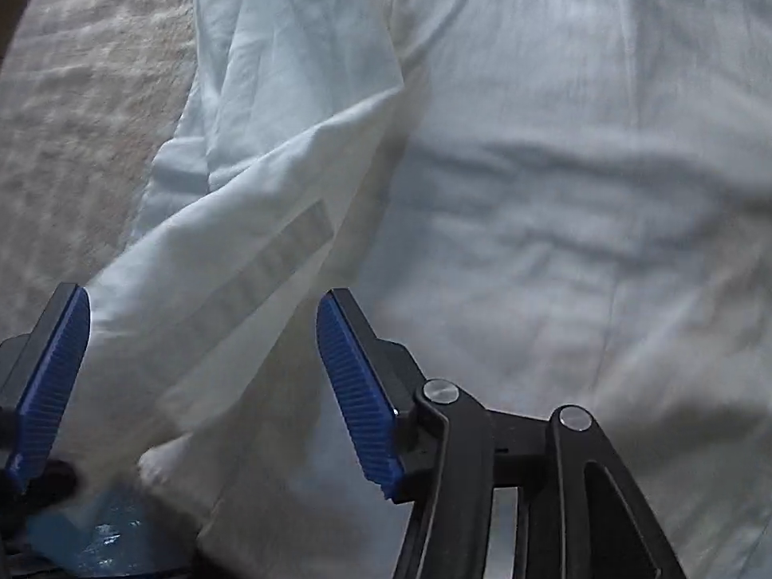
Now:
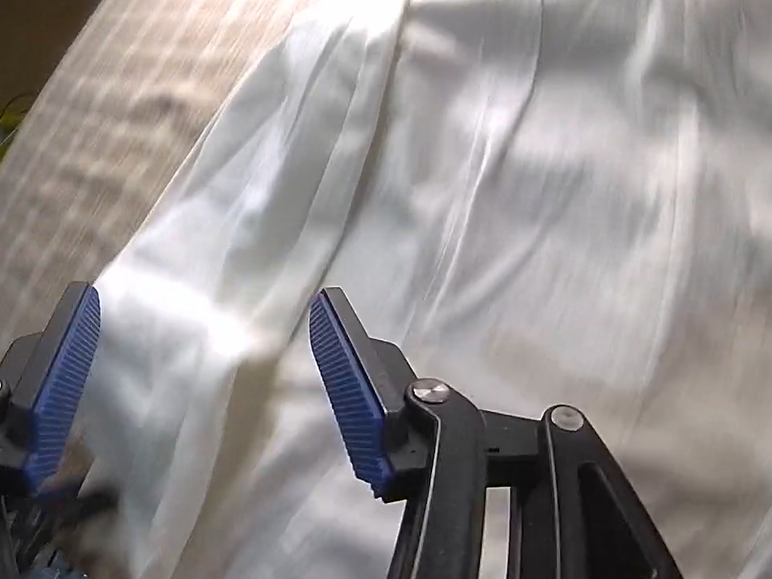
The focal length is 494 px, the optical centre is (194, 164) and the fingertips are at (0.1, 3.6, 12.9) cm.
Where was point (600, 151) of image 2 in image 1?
out of view
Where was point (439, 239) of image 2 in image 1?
[376, 0]
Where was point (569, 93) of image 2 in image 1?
out of view
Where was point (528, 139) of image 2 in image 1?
out of view
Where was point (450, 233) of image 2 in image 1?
out of view
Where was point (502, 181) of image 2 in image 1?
out of view
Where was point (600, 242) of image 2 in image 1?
out of view
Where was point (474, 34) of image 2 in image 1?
out of view
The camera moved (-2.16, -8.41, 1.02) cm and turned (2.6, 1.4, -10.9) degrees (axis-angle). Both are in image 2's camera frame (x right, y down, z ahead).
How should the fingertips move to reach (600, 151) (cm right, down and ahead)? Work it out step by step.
Same point in image 1: out of view, so can't triangulate
Depth ≈ 17.6 cm
Right of the camera ≈ 19.3 cm
Down from the camera ≈ -0.6 cm
Offset = (right, down, depth) - fingertips = (19.3, -0.6, 17.6) - (0.1, 3.6, 12.9) = (19.2, -4.2, 4.7) cm
If I closed now, would that point be between the fingertips? no
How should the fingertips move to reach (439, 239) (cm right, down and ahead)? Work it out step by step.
Same point in image 1: (376, 0)
Lens distortion: too large to triangulate
Depth ≈ 20.7 cm
Right of the camera ≈ 11.3 cm
Down from the camera ≈ 3.5 cm
Offset = (right, down, depth) - fingertips = (11.3, 3.5, 20.7) - (0.1, 3.6, 12.9) = (11.2, -0.1, 7.8) cm
If I closed now, would that point be between the fingertips? no
